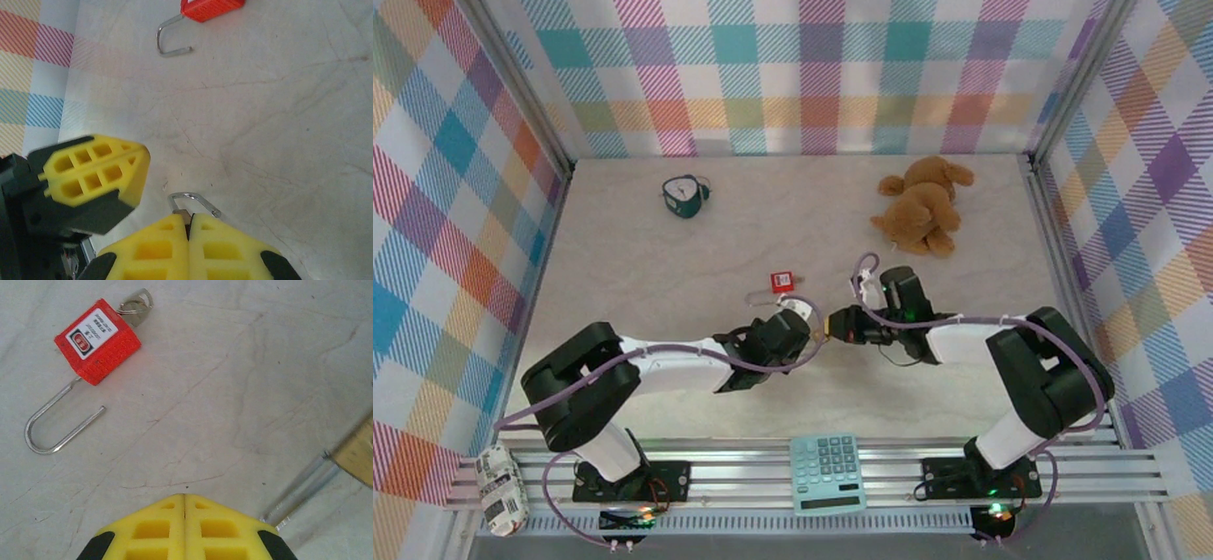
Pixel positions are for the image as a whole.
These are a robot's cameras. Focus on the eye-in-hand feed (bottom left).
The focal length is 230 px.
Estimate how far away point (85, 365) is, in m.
0.144
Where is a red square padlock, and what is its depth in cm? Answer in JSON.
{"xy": [98, 341], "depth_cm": 14.6}
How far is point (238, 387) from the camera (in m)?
0.138
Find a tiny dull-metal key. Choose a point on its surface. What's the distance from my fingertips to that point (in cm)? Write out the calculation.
Where the fingertips would meet: at (185, 507), depth: about 9.3 cm
Tiny dull-metal key: at (138, 304), depth: about 15.7 cm
Ahead = object depth - fingertip depth = 15.7 - 9.3 = 6.4 cm
Right of the fingertips: about -3.2 cm
Down from the fingertips: about -11.5 cm
Distance = sqrt(ahead^2 + right^2 + down^2) = sqrt(6.4^2 + (-3.2)^2 + (-11.5)^2) = 13.5 cm
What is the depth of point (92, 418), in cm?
15.4
